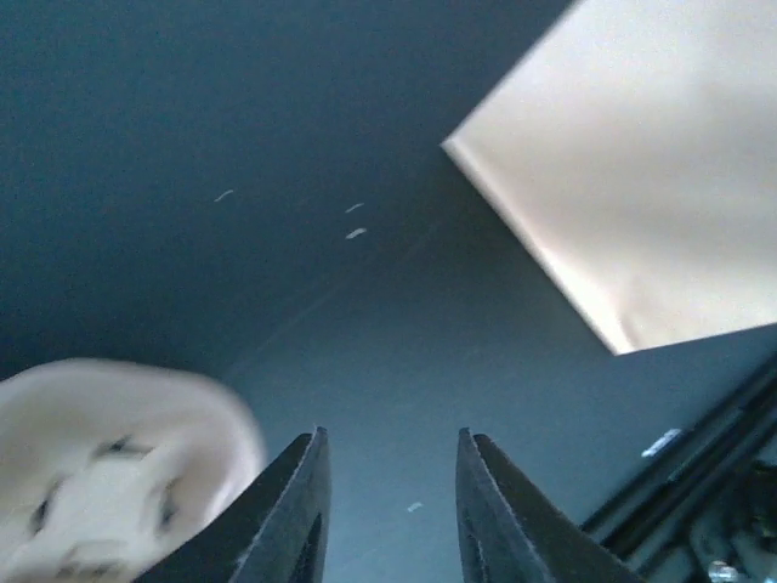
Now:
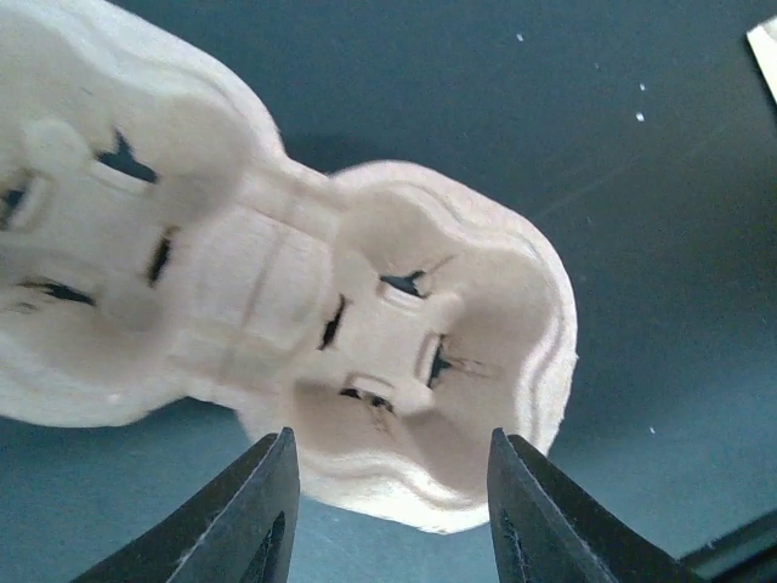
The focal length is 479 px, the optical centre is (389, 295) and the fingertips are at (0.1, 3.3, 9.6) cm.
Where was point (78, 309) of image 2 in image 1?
out of view
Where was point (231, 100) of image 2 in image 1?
out of view
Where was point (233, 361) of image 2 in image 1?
out of view
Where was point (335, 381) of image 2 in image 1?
[55, 560]
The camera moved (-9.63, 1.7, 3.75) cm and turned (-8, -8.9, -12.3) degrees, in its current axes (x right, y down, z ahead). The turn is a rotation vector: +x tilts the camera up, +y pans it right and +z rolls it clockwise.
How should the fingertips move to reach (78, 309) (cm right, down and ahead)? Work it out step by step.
Match in image 1: out of view, so can't triangulate
Estimated depth ≈ 14.3 cm
Right of the camera = (x - centre x) * depth / focal length = (78 - 389) * 14.3 / 479 = -9.3 cm
Down from the camera = (y - centre y) * depth / focal length = (309 - 295) * 14.3 / 479 = 0.4 cm
Offset = (right, down, depth) - fingertips = (-9.3, 0.4, 14.3) - (0.1, 3.3, 9.6) = (-9.4, -2.9, 4.7) cm
Between the fingers? no
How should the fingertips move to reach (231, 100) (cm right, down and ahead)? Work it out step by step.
Match in image 1: out of view, so can't triangulate
Estimated depth ≈ 13.1 cm
Right of the camera = (x - centre x) * depth / focal length = (231 - 389) * 13.1 / 479 = -4.3 cm
Down from the camera = (y - centre y) * depth / focal length = (100 - 295) * 13.1 / 479 = -5.3 cm
Offset = (right, down, depth) - fingertips = (-4.3, -5.3, 13.1) - (0.1, 3.3, 9.6) = (-4.4, -8.6, 3.5) cm
Between the fingers? no
